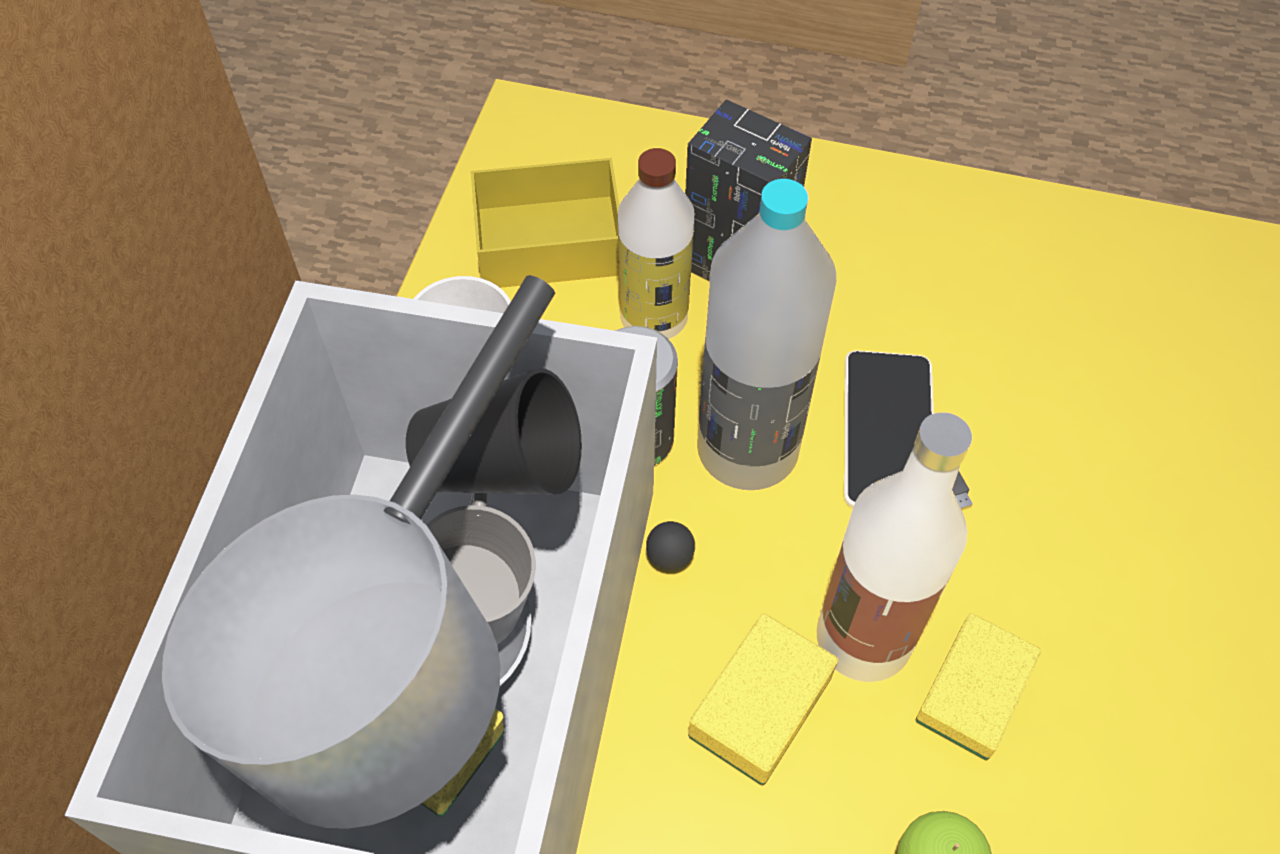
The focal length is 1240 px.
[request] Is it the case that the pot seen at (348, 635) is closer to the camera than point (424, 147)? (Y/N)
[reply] Y
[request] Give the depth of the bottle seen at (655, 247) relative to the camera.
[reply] 101.3 cm
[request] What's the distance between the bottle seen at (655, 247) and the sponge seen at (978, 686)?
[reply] 42.4 cm
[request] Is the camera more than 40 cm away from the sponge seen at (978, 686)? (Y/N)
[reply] Y
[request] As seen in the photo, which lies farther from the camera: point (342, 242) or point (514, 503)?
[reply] point (342, 242)
